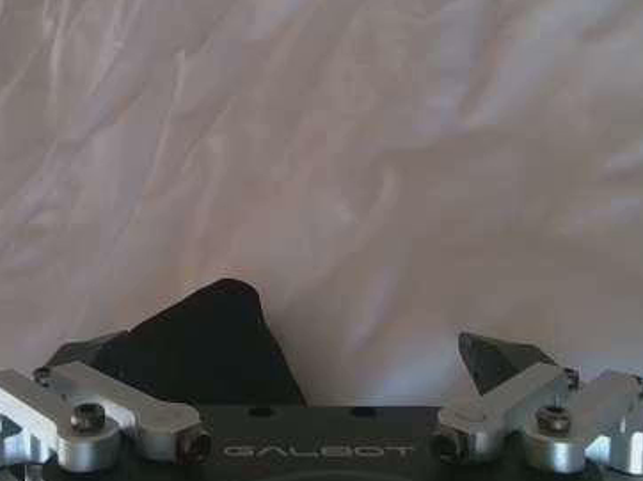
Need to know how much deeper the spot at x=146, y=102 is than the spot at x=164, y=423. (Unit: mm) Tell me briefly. By about 336 mm.
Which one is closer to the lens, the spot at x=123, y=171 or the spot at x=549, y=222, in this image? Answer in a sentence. The spot at x=549, y=222 is the nearer one.
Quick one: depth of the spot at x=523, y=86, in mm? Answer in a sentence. I'd say 283 mm.
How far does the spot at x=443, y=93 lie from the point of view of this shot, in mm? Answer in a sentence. The spot at x=443, y=93 sits about 308 mm away.
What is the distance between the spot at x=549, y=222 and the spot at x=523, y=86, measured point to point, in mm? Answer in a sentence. That's roughly 69 mm.
